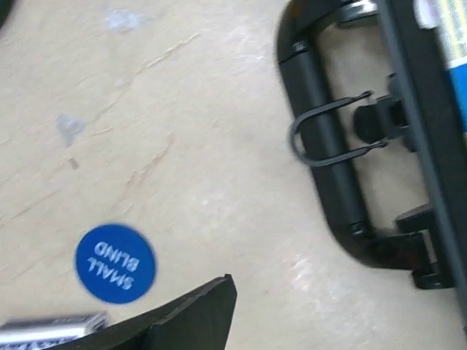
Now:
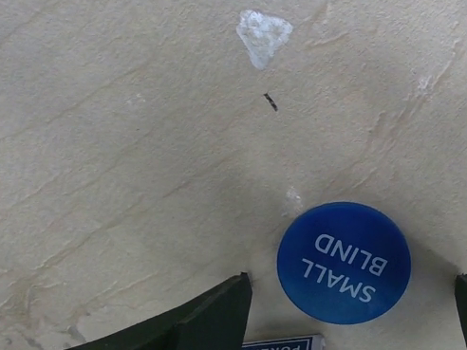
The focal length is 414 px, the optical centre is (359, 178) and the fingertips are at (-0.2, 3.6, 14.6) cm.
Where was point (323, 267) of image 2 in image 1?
[101, 264]
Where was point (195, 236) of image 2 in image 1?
[30, 243]
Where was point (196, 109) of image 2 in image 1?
[34, 166]
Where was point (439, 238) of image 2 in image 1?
[171, 248]
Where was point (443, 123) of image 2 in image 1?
[167, 178]
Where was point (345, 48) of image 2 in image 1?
[112, 135]
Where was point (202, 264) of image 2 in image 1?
[35, 260]
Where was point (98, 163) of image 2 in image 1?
out of view
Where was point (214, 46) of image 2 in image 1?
[44, 132]
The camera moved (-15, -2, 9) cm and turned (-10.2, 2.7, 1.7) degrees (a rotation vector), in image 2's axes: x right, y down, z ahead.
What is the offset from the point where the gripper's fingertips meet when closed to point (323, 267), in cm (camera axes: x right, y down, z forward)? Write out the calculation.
Match in image 1: (101, 264)
Lens distortion: small
Corrected for the turn = (101, 264) rotated by (10.2, -2.7, -1.7) degrees = (81, 198)
Parallax in x = 81 - 323 = -242 px
Pixels from centre = 81 - 359 = -278 px
Depth = (focal length · move right - pixels from centre · move ahead) / parallax = (414 · (-15) - (-278) · 9) / (-242) = (-6210 - (-2502)) / (-242) = -3708 / (-242) = 15.3 cm
Right of the camera = (x - centre x) · depth / focal length = (323 - 359) · 15.3 / 414 = -1.3 cm
Down from the camera = (y - centre y) · depth / focal length = (267 - 178) · 15.3 / 414 = 3.3 cm
Offset = (right, down, depth) - fingertips = (-1.3, 3.3, 15.3) - (-0.2, 3.6, 14.6) = (-1.1, -0.3, 0.7) cm
Is that point where the fingertips would close? maybe
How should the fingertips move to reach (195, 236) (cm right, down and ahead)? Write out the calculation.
Match in image 1: (30, 243)
Lens distortion: small
Corrected for the turn = (30, 243) rotated by (10.2, -2.7, -1.7) degrees = (3, 180)
Parallax in x = 3 - 195 = -192 px
Pixels from centre = 3 - 359 = -356 px
Depth = (focal length · move right - pixels from centre · move ahead) / parallax = (414 · (-15) - (-356) · 9) / (-192) = (-6210 - (-3204)) / (-192) = -3006 / (-192) = 15.7 cm
Right of the camera = (x - centre x) · depth / focal length = (195 - 359) · 15.7 / 414 = -6.2 cm
Down from the camera = (y - centre y) · depth / focal length = (236 - 178) · 15.7 / 414 = 2.2 cm
Offset = (right, down, depth) - fingertips = (-6.2, 2.2, 15.7) - (-0.2, 3.6, 14.6) = (-6.0, -1.4, 1.1) cm
Is that point where the fingertips would close? no
